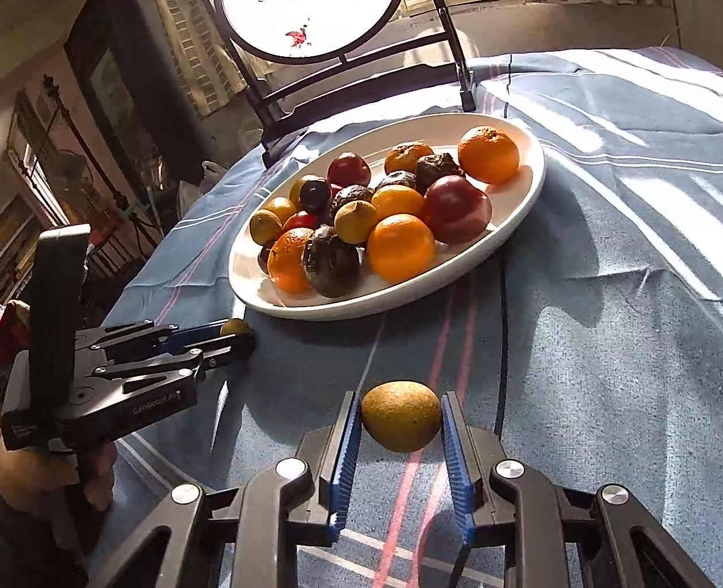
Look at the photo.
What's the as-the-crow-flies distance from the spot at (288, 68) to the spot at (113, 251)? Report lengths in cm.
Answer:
~233.9 cm
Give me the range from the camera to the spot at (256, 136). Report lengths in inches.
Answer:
Close to 47.1 in.
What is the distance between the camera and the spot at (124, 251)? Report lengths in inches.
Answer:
Looks like 96.3 in.
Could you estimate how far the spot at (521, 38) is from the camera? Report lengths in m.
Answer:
Estimated at 0.808 m.
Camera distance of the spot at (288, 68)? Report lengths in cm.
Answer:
It's roughly 118.1 cm from the lens.
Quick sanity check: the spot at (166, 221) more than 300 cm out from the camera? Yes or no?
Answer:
no
